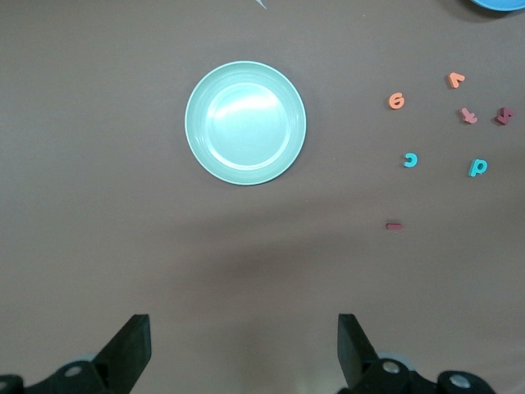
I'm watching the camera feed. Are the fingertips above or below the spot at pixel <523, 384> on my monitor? Above.
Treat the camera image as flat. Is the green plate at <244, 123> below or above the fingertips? Above.
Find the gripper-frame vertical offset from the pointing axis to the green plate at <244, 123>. Up by 0.159 m.
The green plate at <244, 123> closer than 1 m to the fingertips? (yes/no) Yes.
